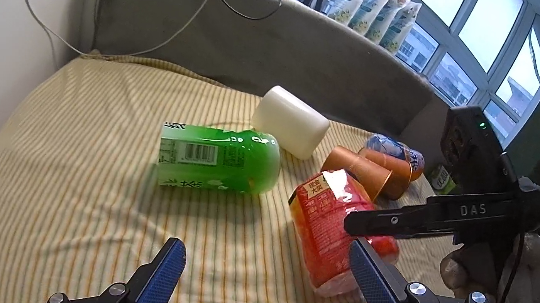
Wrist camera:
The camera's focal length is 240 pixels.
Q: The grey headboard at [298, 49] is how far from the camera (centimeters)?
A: The camera sees the grey headboard at [298, 49] at a depth of 42 centimeters.
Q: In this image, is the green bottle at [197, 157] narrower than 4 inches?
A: Yes.
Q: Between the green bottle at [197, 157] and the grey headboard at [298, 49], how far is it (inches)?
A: Between the grey headboard at [298, 49] and the green bottle at [197, 157], the distance is 14 inches.
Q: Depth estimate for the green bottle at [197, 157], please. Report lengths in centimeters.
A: The estimated depth of the green bottle at [197, 157] from the camera is 20 centimeters.
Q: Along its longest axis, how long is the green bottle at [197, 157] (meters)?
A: In real life, the green bottle at [197, 157] is about 0.11 meters long.
